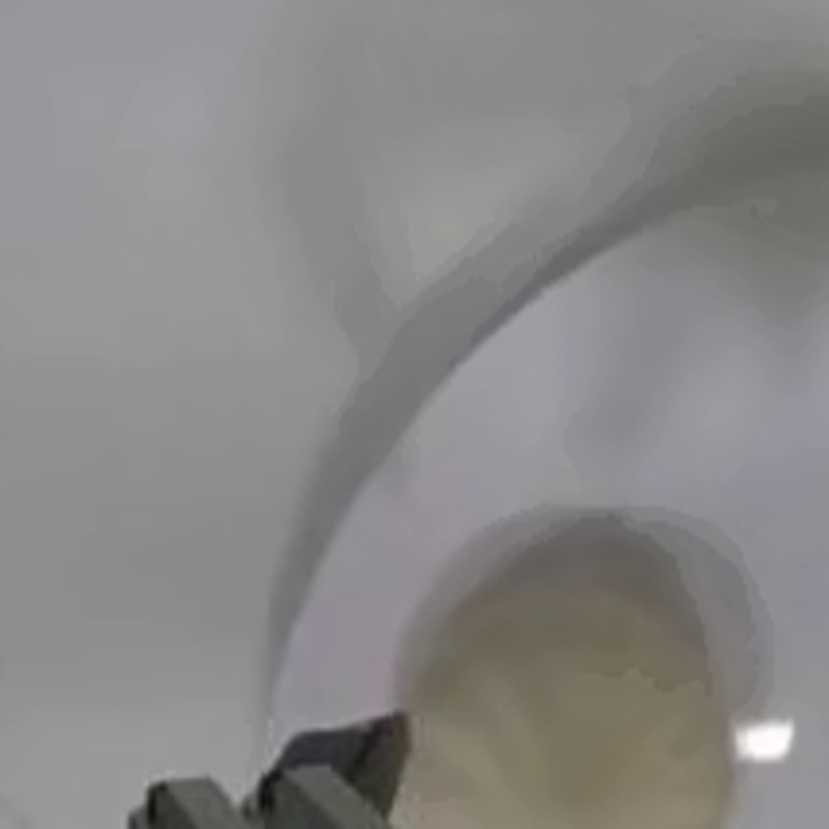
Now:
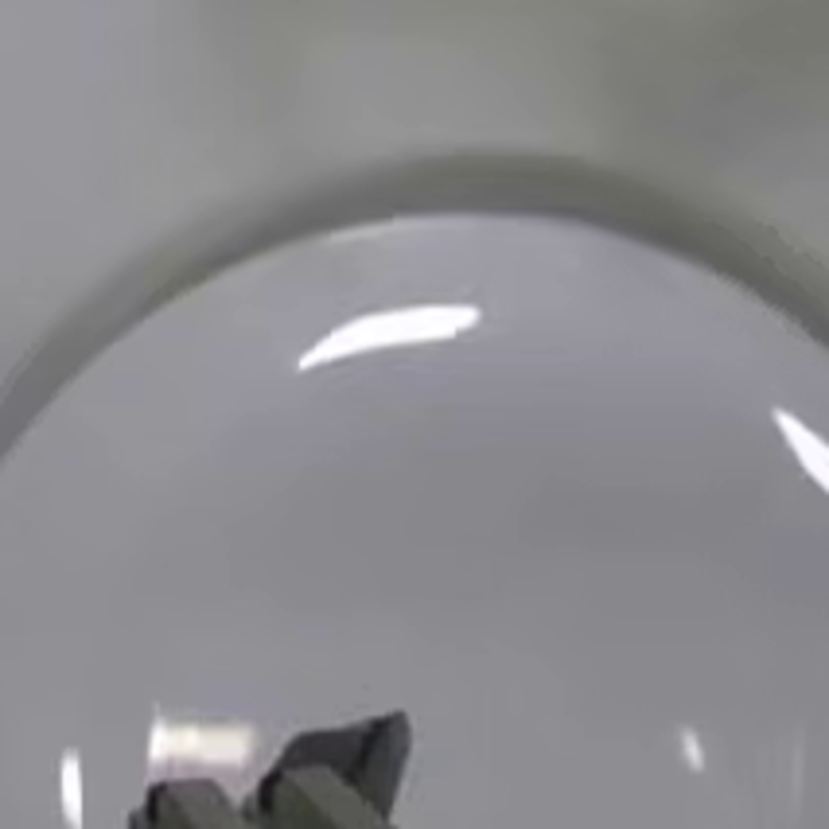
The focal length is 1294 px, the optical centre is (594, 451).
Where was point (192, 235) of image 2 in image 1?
[638, 160]
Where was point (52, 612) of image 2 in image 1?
[447, 599]
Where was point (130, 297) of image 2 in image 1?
[557, 228]
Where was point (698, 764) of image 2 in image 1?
out of view
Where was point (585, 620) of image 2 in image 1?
out of view
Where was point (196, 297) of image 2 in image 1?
[664, 235]
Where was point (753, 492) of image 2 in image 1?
out of view
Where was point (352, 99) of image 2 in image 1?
out of view
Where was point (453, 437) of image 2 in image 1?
out of view
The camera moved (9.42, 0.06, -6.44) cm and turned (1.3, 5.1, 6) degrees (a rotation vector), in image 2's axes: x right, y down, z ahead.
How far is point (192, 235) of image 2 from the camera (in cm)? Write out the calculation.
In image 1: (638, 160)
Lens distortion: small
With the camera's turn undone = (638, 160) rotated by (-1.3, -5.1, -6) degrees = (494, 193)
Disparity in x = 494 - 192 = 302 px
Pixels from centre = 494 - 594 = -100 px
Depth = (focal length * move right - pixels from centre * move ahead) / disparity = (1294 * 9.42 - (-100) * (-6.44)) / 302 = (12189.48 - 644) / 302 = 11545.48 / 302 = 38.2 cm
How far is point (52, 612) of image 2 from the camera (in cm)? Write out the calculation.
In image 1: (447, 599)
Lens distortion: small
With the camera's turn undone = (447, 599) rotated by (-1.3, -5.1, -6) degrees = (347, 652)
Disparity in x = 347 - 52 = 295 px
Pixels from centre = 347 - 594 = -247 px
Depth = (focal length * move right - pixels from centre * move ahead) / disparity = (1294 * 9.42 - (-247) * (-6.44)) / 295 = (12189.48 - 1590.68) / 295 = 10598.8 / 295 = 35.9 cm
